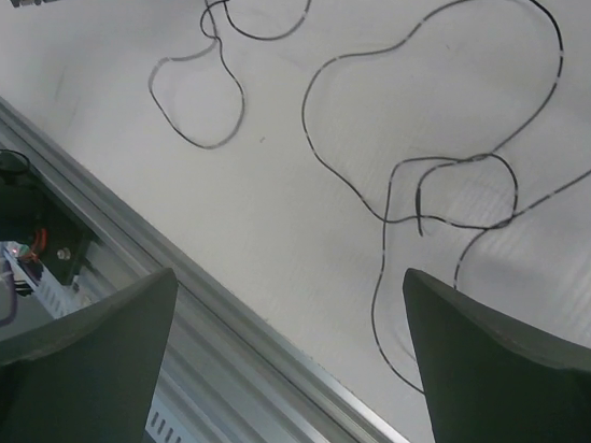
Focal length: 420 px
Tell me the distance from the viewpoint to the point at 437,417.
4.6 inches
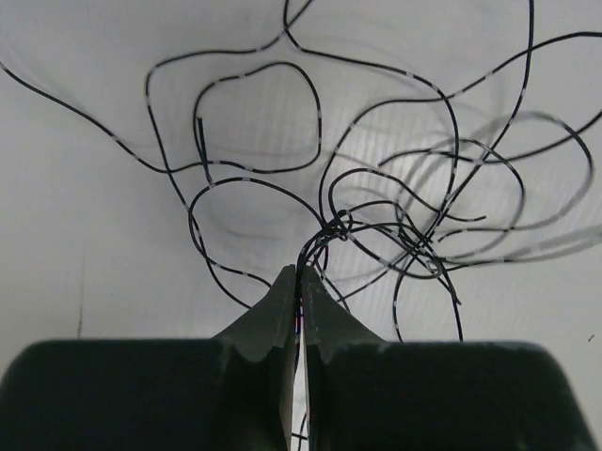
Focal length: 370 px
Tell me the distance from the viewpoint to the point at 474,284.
7.7 inches
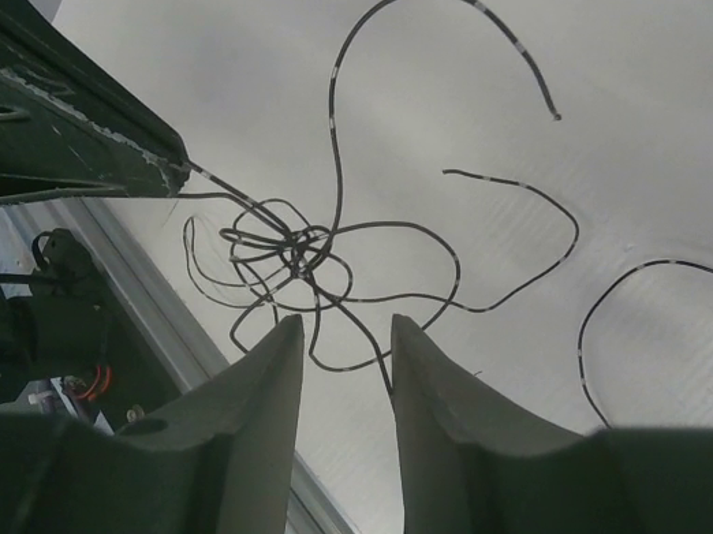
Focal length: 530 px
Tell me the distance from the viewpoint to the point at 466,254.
11.1 inches
